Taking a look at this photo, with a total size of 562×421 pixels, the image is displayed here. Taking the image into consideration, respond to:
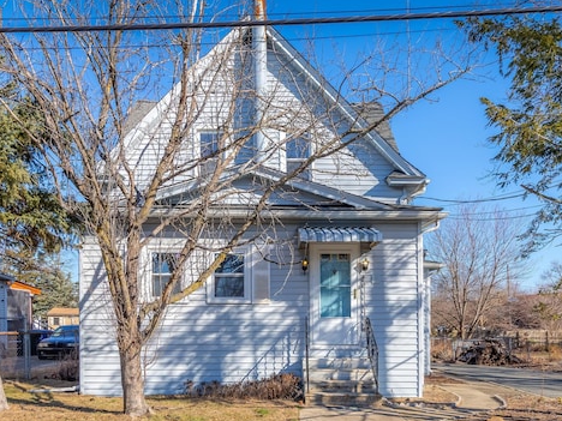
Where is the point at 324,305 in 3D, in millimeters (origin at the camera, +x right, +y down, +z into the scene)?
(867, 1874, 11110)

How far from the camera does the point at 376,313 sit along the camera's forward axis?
1094 centimetres

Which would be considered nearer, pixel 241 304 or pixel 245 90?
pixel 245 90

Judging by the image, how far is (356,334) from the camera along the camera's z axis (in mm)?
10981

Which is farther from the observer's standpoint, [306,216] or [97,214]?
[306,216]

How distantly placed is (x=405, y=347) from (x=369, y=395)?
57.3 inches

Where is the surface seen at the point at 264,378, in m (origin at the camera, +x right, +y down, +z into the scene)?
(-0.31, 3.21, 10.74)

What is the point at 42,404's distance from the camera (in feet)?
31.2

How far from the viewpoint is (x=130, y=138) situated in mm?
10984

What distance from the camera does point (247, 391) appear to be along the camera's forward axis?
10433mm

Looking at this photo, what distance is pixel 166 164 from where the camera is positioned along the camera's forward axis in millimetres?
8439

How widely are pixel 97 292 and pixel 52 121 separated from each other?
4023 millimetres

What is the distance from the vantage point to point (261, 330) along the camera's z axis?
1094 centimetres

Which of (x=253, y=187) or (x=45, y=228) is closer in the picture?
(x=45, y=228)

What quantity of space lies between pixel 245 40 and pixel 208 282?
4.67 m

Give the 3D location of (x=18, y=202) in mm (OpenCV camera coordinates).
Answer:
(-4053, -130, 8705)

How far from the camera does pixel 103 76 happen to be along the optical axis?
27.7 ft

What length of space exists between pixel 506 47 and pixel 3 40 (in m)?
7.69

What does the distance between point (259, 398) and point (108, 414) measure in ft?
9.41

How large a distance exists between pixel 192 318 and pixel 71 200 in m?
3.67

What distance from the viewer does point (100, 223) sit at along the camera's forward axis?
8.17m
